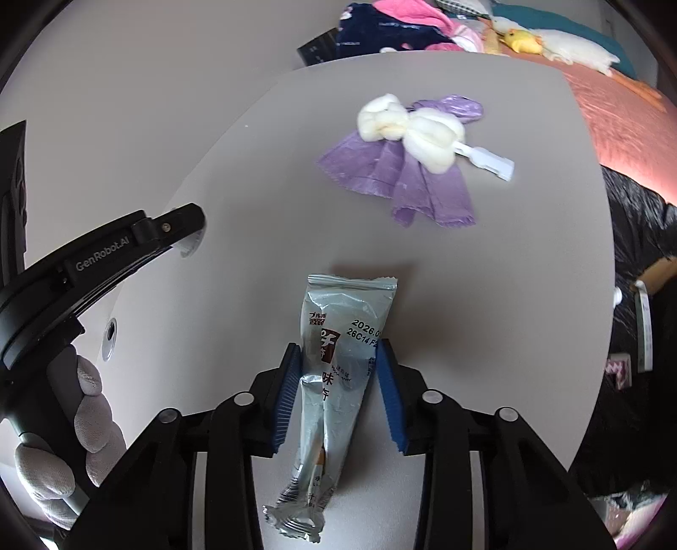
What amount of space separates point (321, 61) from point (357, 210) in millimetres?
529

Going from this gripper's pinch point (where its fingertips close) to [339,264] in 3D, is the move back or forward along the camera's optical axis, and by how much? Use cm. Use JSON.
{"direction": "forward", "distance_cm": 2.9}

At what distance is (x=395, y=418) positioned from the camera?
0.08 meters

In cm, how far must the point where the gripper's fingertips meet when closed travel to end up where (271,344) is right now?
4.9

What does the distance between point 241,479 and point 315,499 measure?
0.219 ft

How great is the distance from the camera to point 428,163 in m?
0.15

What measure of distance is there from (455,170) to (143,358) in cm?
32.6

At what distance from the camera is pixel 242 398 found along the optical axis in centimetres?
7.6

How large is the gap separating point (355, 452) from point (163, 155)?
42.2cm

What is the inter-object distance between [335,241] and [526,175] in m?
0.14

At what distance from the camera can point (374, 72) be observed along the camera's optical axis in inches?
10.33

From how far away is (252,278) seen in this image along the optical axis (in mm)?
183

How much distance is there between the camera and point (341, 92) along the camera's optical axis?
0.856 feet

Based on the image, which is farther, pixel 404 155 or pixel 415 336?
pixel 404 155

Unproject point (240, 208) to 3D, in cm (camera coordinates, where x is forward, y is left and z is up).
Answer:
(22.7, 9.3, 7.3)

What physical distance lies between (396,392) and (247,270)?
14.7cm

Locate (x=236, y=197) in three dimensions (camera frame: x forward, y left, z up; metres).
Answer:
(0.238, 0.103, 0.088)

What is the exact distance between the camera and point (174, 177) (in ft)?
1.03

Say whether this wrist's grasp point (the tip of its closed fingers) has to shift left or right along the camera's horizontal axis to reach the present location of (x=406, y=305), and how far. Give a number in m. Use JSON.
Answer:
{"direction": "right", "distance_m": 0.035}

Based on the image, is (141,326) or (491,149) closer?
(491,149)

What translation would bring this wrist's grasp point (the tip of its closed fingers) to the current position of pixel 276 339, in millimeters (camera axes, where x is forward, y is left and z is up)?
(26, 39, 3)

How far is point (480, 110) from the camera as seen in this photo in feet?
0.49

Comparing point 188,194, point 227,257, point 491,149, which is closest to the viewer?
point 491,149

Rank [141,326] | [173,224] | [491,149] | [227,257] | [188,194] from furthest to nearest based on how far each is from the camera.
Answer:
1. [188,194]
2. [141,326]
3. [227,257]
4. [491,149]
5. [173,224]

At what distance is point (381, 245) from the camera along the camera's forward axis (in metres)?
0.15

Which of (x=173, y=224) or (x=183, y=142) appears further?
(x=183, y=142)

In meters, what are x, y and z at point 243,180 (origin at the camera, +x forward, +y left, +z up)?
(0.247, 0.100, 0.110)
